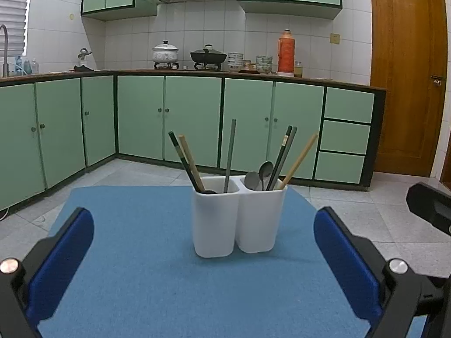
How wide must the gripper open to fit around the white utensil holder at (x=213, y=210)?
~6.9 cm
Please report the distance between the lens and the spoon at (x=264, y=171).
~45.4 cm
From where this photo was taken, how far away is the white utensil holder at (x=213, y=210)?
~38.8 cm
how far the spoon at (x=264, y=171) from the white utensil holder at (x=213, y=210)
~12.2 cm
